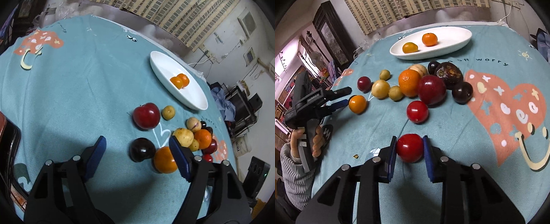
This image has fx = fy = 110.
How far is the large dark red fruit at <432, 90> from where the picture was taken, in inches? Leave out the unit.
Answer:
5.1
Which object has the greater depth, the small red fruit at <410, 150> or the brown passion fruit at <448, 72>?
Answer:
brown passion fruit
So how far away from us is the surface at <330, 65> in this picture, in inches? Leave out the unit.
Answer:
56.5
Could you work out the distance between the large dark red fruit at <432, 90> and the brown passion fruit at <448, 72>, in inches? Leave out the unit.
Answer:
1.8
